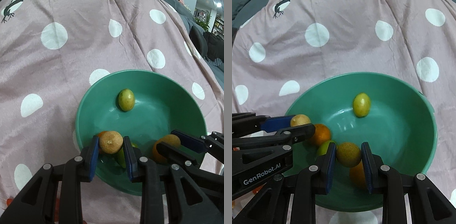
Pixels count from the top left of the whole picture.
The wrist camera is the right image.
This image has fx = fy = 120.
Hey, how wide's the yellow-green fruit at column 361, row 104? Measure in centimetres. Return JSON.
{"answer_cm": 3.4}

